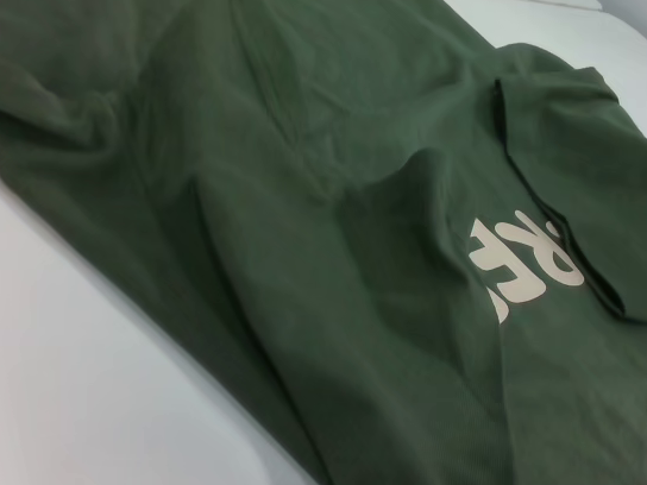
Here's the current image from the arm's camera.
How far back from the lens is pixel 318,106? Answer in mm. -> Estimated at 376 mm.
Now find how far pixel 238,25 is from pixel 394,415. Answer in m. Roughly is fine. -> About 0.26 m apart.
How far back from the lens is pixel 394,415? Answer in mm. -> Somewhere near 228 mm.
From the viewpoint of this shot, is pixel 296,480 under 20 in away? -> yep
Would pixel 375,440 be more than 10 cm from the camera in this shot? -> yep
